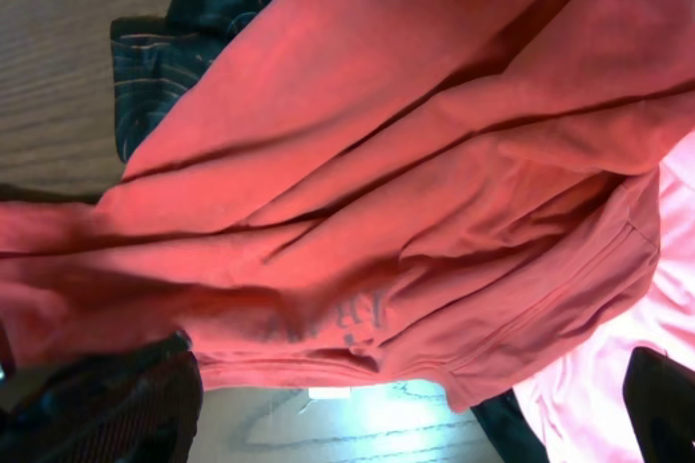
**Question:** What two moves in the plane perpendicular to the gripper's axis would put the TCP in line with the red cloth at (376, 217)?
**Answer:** 24 mm to the left; 48 mm down

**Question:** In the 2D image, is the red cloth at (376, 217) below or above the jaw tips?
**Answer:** above

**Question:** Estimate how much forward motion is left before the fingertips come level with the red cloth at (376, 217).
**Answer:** 204 mm

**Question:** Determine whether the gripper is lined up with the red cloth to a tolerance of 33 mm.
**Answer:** nope

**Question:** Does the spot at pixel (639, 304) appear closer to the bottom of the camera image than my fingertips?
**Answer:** nope

